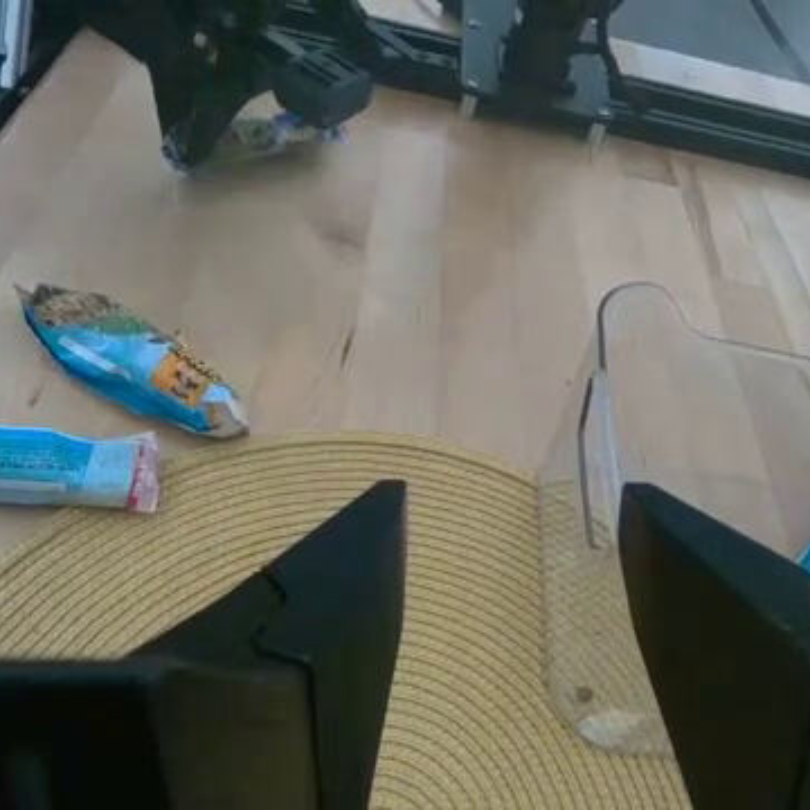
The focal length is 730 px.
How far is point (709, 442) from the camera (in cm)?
40.9
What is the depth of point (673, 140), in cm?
61.2
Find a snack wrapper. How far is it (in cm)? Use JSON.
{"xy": [136, 363], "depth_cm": 33.2}
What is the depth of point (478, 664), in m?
0.30
